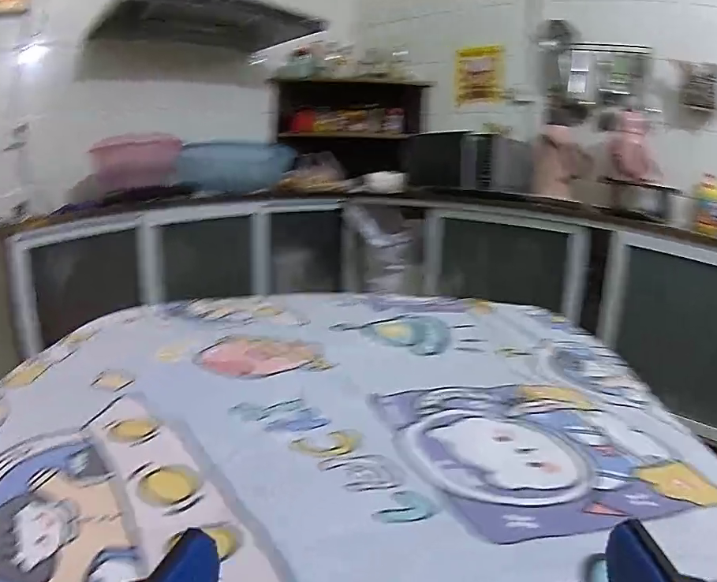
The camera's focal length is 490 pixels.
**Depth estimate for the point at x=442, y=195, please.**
The depth is 186.1cm.

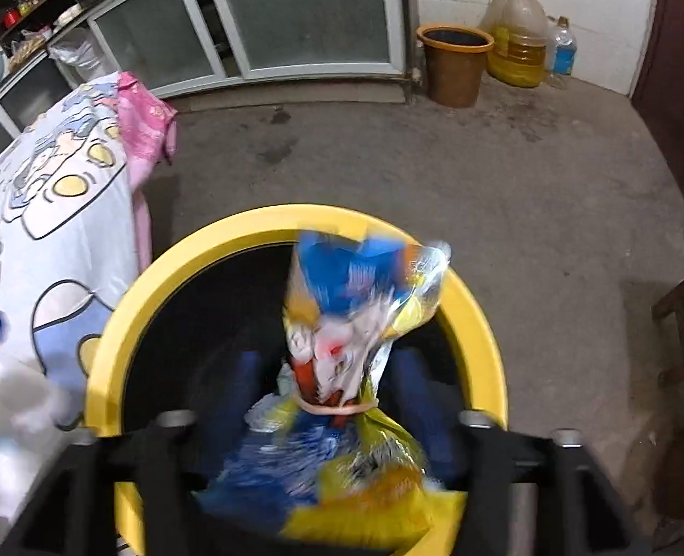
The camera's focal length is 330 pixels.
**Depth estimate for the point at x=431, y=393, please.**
The depth is 8.8cm.

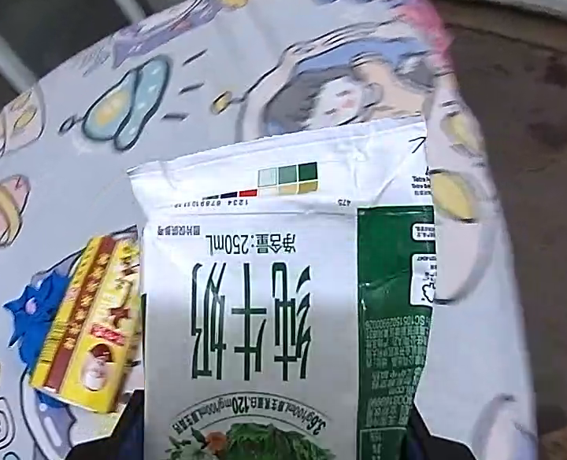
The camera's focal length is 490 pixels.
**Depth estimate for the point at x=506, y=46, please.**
The depth is 116.5cm.

